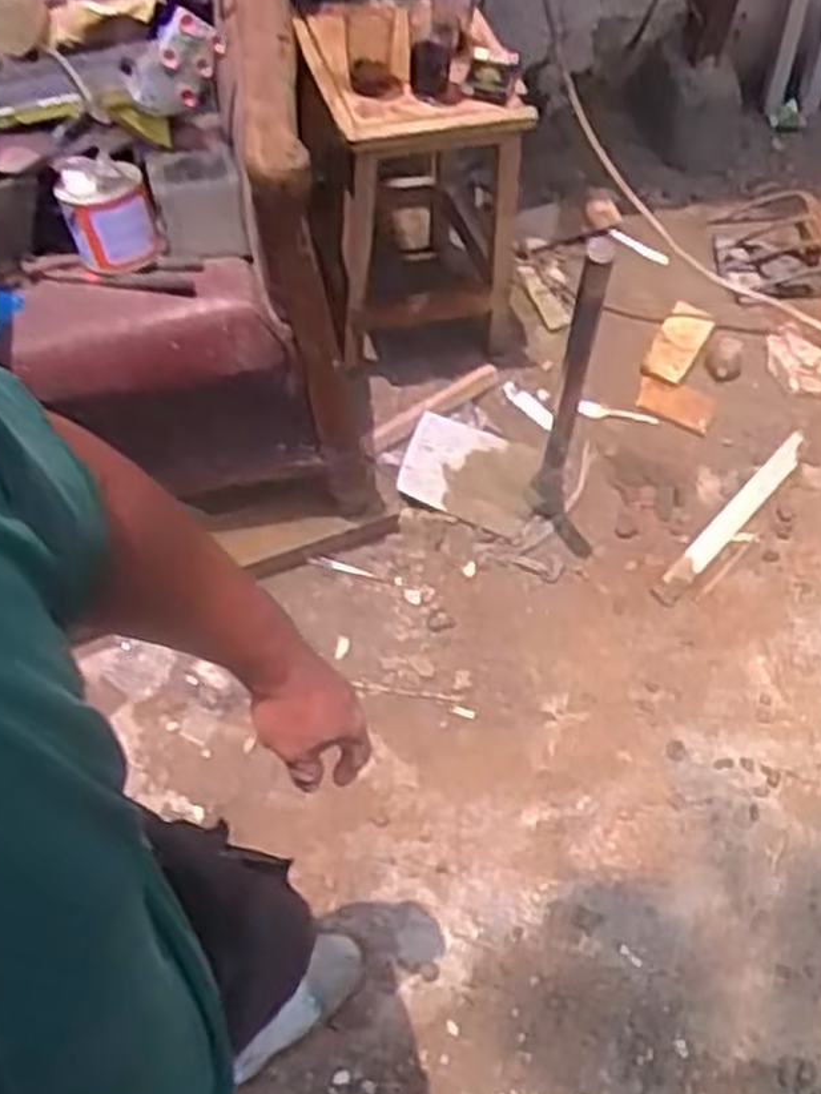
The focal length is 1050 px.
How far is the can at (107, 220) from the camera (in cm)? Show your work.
Edges: (83, 155), (122, 272)
True span ~ 14.4 cm
Span in pixels = sqrt((122 - 83)**2 + (272 - 155)**2) = 123 px
Depth = focal length * true span / span in pixels = 1050 * 14.4 / 123 = 122.9 cm
